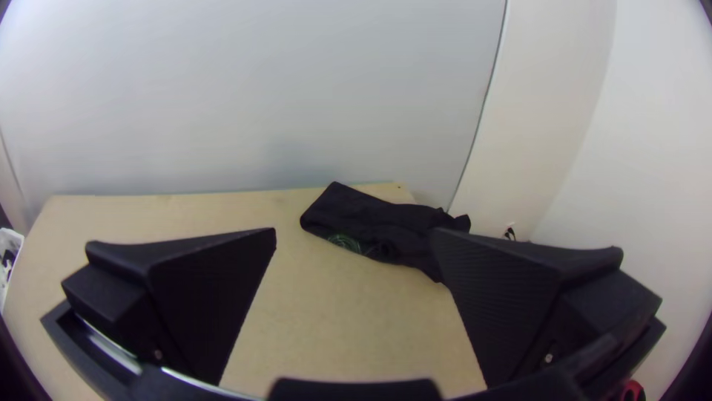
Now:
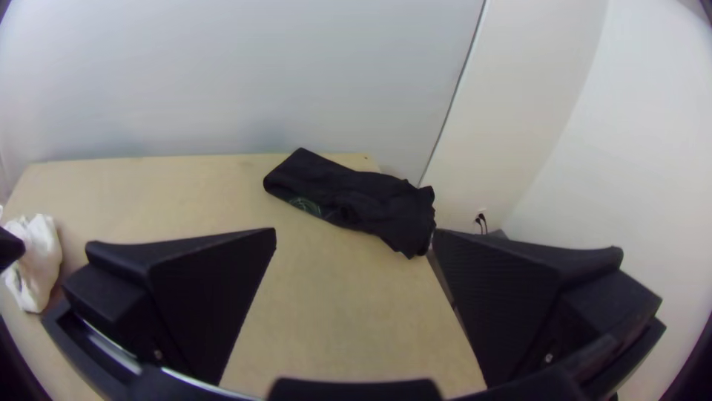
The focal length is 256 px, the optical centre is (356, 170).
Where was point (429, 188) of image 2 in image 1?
[465, 217]
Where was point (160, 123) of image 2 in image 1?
[187, 160]
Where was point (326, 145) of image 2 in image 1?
[358, 176]
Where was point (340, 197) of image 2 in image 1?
[379, 232]
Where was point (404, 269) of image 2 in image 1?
[445, 298]
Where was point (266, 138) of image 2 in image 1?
[297, 172]
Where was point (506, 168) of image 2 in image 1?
[532, 181]
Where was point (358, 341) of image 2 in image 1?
[403, 372]
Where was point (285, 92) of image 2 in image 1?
[315, 125]
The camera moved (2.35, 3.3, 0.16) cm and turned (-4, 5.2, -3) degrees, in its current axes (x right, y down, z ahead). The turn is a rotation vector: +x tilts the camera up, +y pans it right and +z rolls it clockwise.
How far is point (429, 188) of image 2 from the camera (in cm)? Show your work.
In image 1: (465, 217)
Lens distortion: too large to triangulate
Estimated depth ≈ 47.7 cm
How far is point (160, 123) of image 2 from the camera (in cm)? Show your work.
In image 1: (187, 160)
Lens distortion: too large to triangulate
Estimated depth ≈ 48.5 cm
